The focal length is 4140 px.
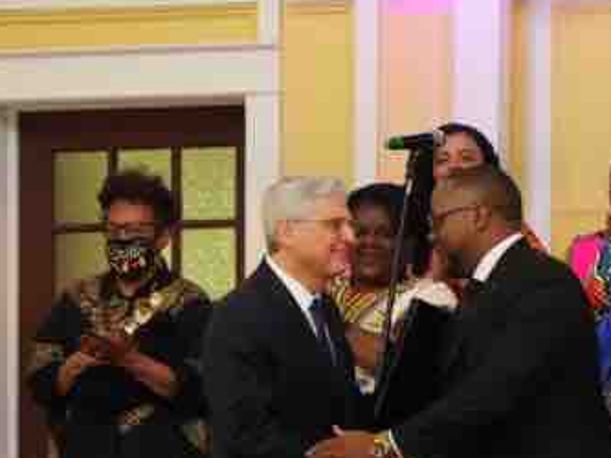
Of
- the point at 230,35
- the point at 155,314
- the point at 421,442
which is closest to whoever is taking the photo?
the point at 421,442

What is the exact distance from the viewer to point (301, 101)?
46.1 feet

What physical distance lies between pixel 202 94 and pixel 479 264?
15.7 ft

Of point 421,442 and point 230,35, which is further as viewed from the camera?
point 230,35

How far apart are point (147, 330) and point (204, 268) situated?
8.89ft

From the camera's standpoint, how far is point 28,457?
1486 cm

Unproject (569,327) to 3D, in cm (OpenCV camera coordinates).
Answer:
(59, 22, 921)

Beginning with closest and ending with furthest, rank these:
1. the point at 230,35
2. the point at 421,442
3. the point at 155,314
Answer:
the point at 421,442
the point at 155,314
the point at 230,35

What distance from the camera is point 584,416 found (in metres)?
9.25

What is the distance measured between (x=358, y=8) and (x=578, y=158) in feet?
3.29

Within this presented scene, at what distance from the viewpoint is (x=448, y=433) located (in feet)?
29.8

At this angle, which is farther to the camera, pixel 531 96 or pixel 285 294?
pixel 531 96

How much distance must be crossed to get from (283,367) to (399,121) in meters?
4.16

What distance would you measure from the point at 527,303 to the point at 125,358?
2.77 m

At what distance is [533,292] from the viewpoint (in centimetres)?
923

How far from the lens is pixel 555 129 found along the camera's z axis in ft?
44.7

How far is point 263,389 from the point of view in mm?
9669

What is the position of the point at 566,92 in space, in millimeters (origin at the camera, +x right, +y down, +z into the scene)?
(858, -450, 13650)

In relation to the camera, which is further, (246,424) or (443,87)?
(443,87)

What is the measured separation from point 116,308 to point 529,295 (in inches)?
121

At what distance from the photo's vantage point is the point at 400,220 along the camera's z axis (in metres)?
10.9

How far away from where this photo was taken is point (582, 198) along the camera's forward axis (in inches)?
530

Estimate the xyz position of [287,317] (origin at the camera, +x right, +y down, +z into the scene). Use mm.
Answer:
(-43, 209, 9742)
